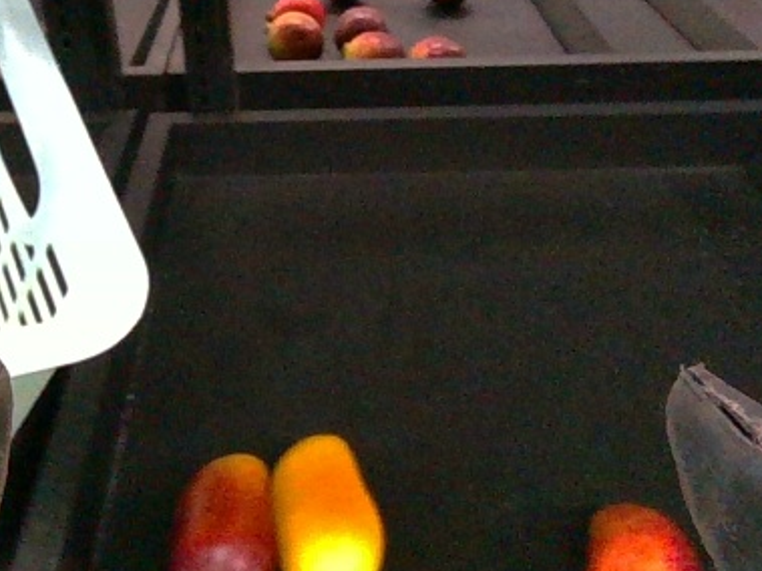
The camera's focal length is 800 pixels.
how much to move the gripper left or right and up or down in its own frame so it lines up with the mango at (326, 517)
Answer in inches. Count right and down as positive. [0.9, 13.4]
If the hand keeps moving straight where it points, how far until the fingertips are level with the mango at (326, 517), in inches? 10.1
